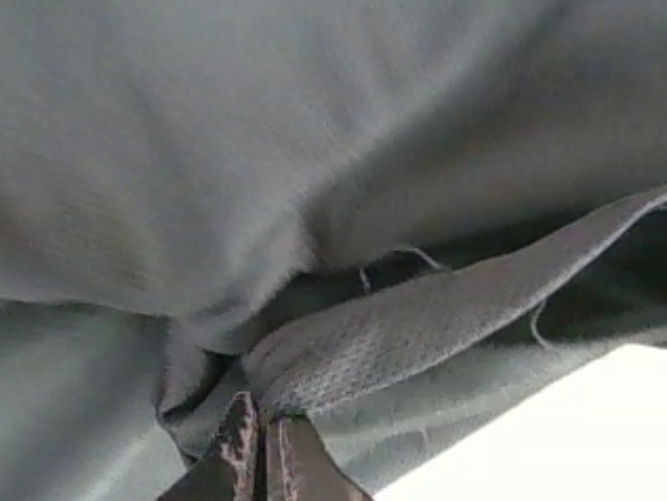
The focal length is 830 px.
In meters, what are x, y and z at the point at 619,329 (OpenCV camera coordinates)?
(0.053, 0.015, 0.157)

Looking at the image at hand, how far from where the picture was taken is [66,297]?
0.14 meters

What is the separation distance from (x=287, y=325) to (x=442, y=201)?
3.9cm

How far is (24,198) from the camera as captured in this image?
0.13 metres

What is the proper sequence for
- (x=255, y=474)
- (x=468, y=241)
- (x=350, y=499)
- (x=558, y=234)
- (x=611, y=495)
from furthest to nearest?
(x=611, y=495), (x=468, y=241), (x=558, y=234), (x=255, y=474), (x=350, y=499)

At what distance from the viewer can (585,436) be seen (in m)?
0.25

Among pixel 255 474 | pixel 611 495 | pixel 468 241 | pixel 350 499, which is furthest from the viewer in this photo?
pixel 611 495

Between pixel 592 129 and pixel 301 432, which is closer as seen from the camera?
pixel 301 432

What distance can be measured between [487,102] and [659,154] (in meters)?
0.04

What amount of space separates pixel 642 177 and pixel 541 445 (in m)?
0.09

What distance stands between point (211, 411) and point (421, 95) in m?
0.07

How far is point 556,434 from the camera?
0.24 meters

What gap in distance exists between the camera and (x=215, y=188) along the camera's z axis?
143 millimetres

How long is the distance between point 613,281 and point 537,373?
0.02m

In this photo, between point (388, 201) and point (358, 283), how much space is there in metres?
0.02

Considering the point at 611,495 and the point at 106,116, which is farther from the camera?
the point at 611,495

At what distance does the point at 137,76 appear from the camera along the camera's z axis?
133 mm

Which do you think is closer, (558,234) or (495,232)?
(558,234)

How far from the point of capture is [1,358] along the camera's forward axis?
0.501 ft

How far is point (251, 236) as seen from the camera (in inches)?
5.77

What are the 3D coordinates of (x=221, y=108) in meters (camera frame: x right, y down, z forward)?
(-0.019, -0.024, 0.139)

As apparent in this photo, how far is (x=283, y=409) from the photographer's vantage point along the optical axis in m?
0.14

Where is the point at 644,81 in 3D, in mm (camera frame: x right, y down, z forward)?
(63, -34, 174)
